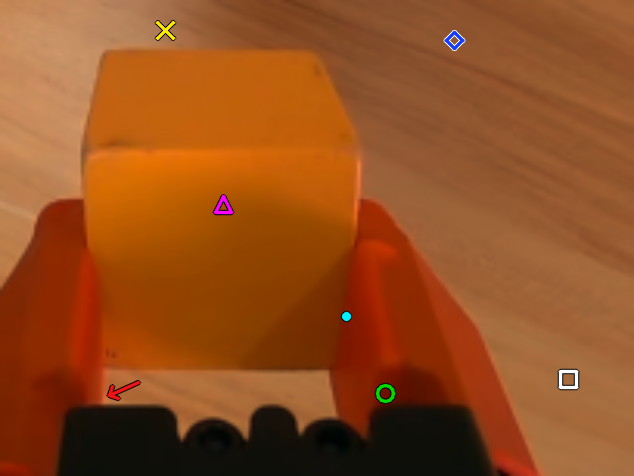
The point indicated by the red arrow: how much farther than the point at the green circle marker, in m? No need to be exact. 0.18 meters
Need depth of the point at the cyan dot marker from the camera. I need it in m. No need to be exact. 0.13 meters
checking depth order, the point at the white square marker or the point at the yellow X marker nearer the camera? the point at the yellow X marker
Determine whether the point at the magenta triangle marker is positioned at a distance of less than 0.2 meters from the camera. yes
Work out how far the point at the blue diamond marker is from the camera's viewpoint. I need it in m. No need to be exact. 0.25 meters
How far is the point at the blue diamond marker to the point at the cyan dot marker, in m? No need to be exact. 0.14 meters
